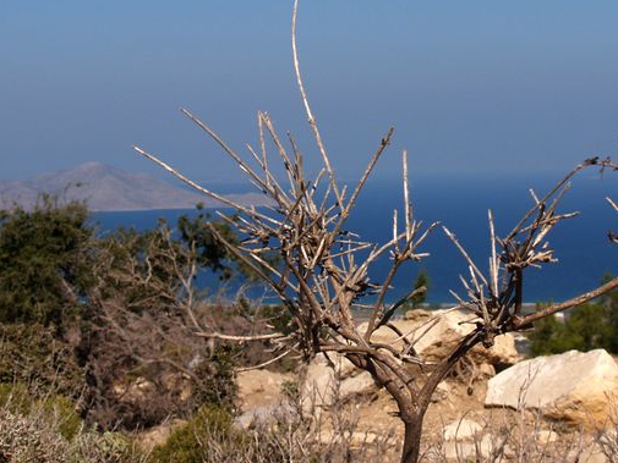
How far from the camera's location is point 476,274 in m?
4.54

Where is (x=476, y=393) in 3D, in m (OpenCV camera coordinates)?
(2.12, 2.06, 14.62)

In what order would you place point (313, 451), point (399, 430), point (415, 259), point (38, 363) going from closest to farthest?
point (415, 259)
point (313, 451)
point (399, 430)
point (38, 363)

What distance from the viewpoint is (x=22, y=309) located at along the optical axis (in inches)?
738

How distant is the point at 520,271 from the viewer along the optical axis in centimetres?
444

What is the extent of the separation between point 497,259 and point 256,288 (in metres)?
15.8

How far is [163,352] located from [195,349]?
0.54 metres

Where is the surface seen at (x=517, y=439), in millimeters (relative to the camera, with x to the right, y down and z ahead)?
(1543, 1541, 8570)

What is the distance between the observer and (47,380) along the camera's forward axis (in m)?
16.2

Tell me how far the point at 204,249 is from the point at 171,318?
7.07 ft

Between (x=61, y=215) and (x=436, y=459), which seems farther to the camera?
(x=61, y=215)

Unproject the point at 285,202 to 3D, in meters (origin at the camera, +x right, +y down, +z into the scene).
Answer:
(-0.09, -0.12, 4.62)

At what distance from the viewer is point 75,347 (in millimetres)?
17988

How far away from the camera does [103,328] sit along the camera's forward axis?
59.0 feet

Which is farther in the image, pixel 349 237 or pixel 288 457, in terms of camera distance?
pixel 288 457

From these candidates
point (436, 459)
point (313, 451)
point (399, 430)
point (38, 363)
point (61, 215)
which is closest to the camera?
point (436, 459)

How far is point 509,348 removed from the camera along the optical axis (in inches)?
619

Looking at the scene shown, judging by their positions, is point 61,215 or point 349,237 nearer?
point 349,237

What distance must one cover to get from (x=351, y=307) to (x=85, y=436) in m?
6.40

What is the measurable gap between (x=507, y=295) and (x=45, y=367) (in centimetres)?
1273

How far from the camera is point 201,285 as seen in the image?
20.2 m

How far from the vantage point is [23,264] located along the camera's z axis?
63.2 feet

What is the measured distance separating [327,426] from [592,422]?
3095 millimetres
